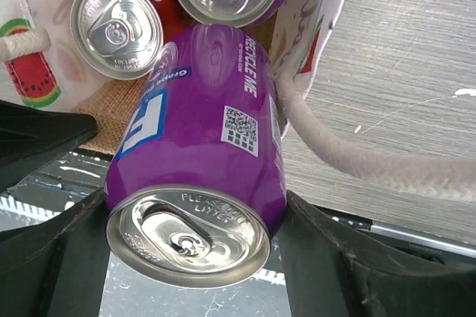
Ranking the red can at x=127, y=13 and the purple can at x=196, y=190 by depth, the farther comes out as the red can.
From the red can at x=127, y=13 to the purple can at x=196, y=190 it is 12.5 centimeters.
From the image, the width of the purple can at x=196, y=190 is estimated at 5.9 centimeters.
